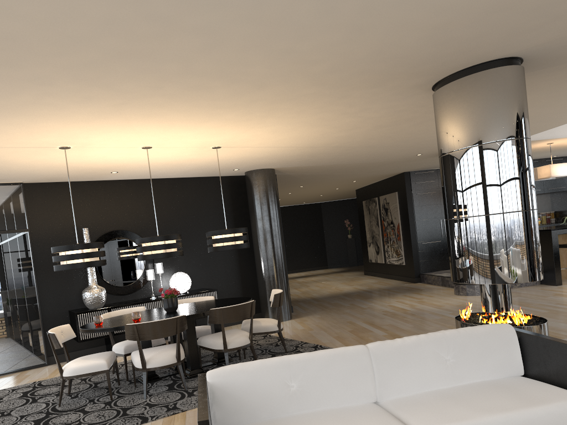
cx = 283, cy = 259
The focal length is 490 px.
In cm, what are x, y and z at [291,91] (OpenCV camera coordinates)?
(7, -145, 421)

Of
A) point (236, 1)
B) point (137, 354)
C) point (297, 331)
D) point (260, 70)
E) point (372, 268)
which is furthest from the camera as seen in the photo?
point (372, 268)

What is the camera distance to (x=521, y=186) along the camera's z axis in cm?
401

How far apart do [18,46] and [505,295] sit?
411 centimetres

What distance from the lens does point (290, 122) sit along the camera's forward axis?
5324mm

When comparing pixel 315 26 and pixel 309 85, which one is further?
pixel 309 85

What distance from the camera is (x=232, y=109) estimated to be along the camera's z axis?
4572 millimetres

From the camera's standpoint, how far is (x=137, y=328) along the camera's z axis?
495 cm

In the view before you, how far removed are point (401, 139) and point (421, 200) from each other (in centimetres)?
497

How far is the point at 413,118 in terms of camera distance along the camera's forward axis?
5.89 metres

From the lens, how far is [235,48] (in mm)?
3135

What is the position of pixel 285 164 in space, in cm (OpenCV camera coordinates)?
(4, -163, 842)

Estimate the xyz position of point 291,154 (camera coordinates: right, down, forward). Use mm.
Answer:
(123, -1599, 7463)

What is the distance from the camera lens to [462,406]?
256cm

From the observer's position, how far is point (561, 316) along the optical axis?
6.59 meters

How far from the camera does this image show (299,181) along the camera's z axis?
1136 centimetres

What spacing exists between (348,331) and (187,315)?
2.79 meters

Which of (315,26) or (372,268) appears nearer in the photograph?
(315,26)

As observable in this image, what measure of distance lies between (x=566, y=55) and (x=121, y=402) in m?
5.21

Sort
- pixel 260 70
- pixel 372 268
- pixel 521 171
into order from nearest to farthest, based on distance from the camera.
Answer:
pixel 260 70 → pixel 521 171 → pixel 372 268

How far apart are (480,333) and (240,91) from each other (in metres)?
2.63

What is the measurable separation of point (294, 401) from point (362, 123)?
4.00 metres

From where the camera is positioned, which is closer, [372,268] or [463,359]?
[463,359]
